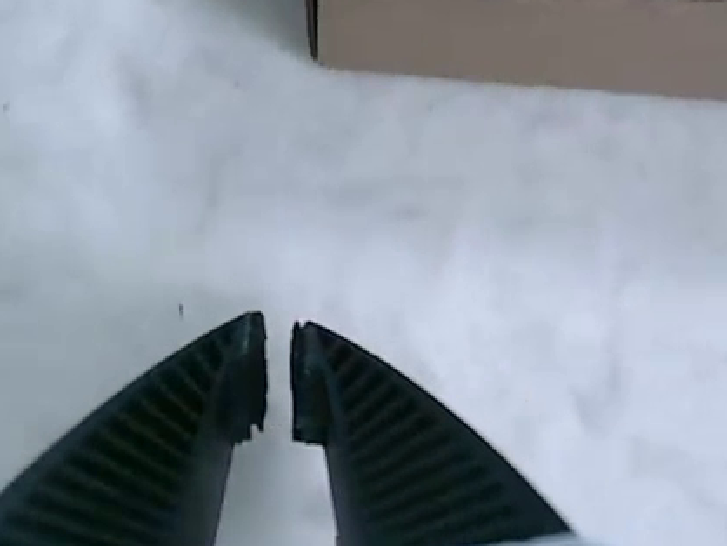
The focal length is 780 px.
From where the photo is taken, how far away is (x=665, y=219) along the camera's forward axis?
14.1 centimetres

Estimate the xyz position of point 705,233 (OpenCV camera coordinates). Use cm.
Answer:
(6.0, -0.7, 14.2)

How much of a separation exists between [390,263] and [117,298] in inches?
1.91

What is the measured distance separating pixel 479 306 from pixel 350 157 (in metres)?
0.035

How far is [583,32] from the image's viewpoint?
0.362 feet

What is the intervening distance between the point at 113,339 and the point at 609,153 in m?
0.094

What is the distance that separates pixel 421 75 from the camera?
139mm

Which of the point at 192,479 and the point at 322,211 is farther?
the point at 322,211

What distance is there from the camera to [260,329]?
127 mm

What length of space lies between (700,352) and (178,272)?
9.2cm

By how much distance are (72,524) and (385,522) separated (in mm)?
35

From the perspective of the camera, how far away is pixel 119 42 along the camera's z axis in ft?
0.455

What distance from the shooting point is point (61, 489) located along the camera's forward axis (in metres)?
0.093

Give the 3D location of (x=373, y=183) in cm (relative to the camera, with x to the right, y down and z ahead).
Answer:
(0.2, -1.6, 13.9)

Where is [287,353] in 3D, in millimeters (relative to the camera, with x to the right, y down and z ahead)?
(-13, 14, 139)

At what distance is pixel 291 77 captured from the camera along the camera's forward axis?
13.9cm

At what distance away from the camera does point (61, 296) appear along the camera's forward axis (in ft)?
0.448

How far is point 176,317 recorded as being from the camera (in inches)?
5.39

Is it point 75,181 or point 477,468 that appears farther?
point 75,181

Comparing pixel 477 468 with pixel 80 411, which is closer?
pixel 477 468

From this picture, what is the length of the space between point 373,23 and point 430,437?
60 millimetres
